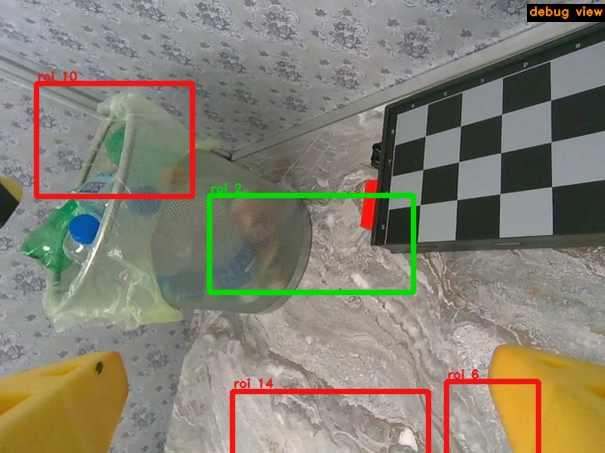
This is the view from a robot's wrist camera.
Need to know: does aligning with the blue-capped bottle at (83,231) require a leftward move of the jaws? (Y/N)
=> Y.
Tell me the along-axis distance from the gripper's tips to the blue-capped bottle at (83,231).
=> 303mm.
